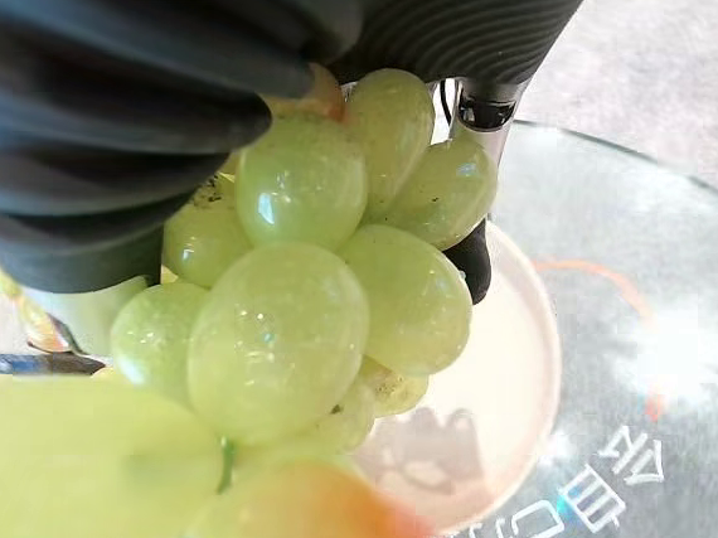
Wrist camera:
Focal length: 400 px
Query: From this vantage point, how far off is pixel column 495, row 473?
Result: 220 millimeters
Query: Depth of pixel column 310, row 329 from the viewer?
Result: 60 millimeters
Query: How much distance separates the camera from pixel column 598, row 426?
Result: 232 millimeters
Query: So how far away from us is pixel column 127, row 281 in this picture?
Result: 71 millimeters
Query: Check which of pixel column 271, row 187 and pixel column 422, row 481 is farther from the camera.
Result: pixel column 422, row 481
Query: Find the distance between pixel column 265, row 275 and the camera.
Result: 62 millimeters
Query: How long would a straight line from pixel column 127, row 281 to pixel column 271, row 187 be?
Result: 30 millimeters
